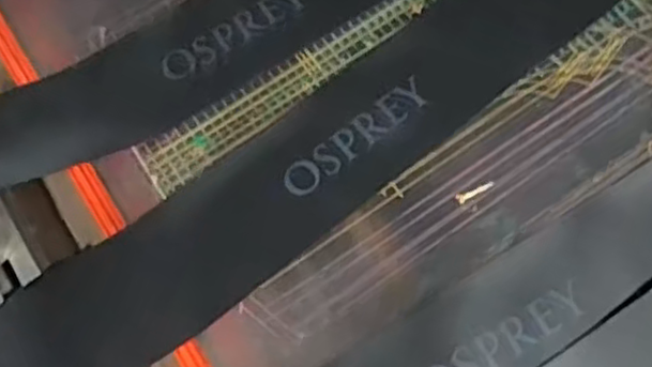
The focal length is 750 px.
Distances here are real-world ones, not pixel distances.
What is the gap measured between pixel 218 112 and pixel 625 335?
1.297ft

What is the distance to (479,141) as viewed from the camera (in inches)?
25.35

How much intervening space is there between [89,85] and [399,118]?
0.287 m

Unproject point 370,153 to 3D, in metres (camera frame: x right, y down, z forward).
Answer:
(0.040, -0.026, 0.657)

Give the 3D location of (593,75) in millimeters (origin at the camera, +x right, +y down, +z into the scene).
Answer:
(240, -97, 653)

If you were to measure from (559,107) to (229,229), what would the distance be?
0.306 metres

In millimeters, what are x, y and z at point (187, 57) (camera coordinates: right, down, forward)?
(-127, -118, 723)

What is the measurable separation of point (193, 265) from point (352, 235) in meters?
0.136

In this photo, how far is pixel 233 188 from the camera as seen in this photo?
0.664 metres

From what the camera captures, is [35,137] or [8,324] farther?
[35,137]

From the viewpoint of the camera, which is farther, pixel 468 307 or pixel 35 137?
pixel 35 137

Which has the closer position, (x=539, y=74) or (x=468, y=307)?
(x=468, y=307)

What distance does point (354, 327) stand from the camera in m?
0.603

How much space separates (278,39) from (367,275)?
25.3cm

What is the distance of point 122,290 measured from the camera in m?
0.637

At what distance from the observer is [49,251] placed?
0.683 m

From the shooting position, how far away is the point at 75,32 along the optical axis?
75.5cm

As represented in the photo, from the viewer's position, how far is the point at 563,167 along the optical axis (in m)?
0.624

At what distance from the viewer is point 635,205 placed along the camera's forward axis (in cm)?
59.7

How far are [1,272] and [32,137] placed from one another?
12.9 centimetres

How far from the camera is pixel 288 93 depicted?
691 mm
